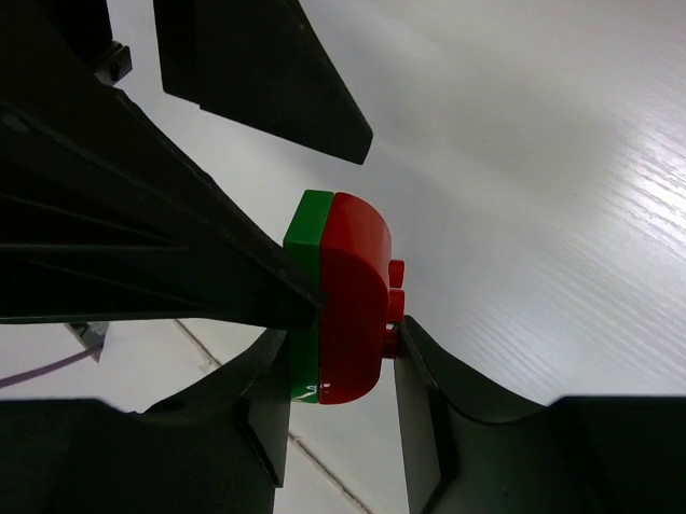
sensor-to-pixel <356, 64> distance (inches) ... 10
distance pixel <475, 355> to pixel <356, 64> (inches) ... 8
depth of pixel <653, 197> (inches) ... 8
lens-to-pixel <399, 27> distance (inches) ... 10
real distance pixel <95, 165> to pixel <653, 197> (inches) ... 9
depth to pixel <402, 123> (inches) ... 10
